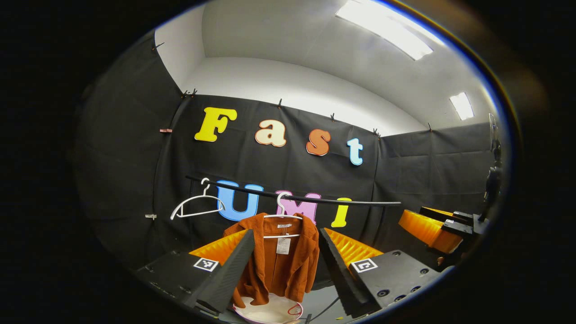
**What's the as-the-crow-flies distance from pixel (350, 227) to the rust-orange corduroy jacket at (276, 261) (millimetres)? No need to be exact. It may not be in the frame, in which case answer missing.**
811 millimetres

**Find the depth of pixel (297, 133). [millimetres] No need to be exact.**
1060 millimetres

